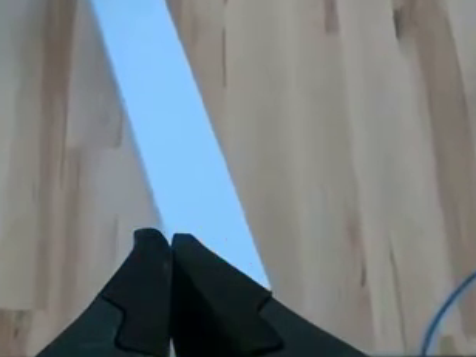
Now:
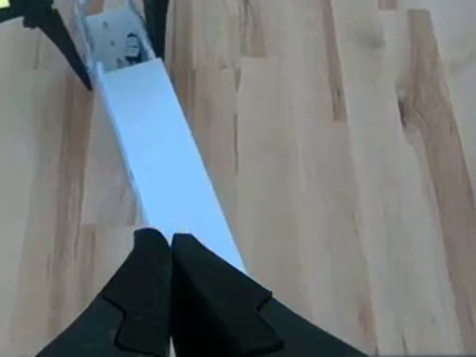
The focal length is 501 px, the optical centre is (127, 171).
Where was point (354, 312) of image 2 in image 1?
[343, 224]
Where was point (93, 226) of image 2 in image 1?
[79, 149]
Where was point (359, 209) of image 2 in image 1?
[350, 123]
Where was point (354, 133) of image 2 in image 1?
[347, 46]
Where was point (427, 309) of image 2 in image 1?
[415, 221]
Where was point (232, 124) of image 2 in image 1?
[220, 40]
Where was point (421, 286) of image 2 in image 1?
[410, 198]
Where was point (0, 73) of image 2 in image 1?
out of view
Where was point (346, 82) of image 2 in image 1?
out of view
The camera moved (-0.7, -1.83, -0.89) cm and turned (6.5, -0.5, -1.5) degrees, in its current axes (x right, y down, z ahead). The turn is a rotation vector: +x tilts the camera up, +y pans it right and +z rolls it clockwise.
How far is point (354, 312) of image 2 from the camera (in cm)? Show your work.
Same point in image 1: (343, 224)
Lens distortion: small
Corrected for the turn = (343, 224) rotated by (-6.5, 0.5, 1.5) degrees = (350, 289)
Parallax in y = 289 - 312 = -23 px
Pixels from centre = 289 - 171 = 118 px
Depth = (focal length × move down - pixels from centre × move ahead) / parallax = (501 × (-1.83) - 118 × (-0.89)) / (-23) = (-916.83 - (-105.02)) / (-23) = -811.81 / (-23) = 35.3 cm
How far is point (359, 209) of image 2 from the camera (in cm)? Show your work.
Same point in image 1: (350, 123)
Lens distortion: small
Corrected for the turn = (350, 123) rotated by (-6.5, 0.5, 1.5) degrees = (355, 186)
Parallax in y = 186 - 209 = -23 px
Pixels from centre = 186 - 171 = 15 px
Depth = (focal length × move down - pixels from centre × move ahead) / parallax = (501 × (-1.83) - 15 × (-0.89)) / (-23) = (-916.83 - (-13.35)) / (-23) = -903.48 / (-23) = 39.3 cm
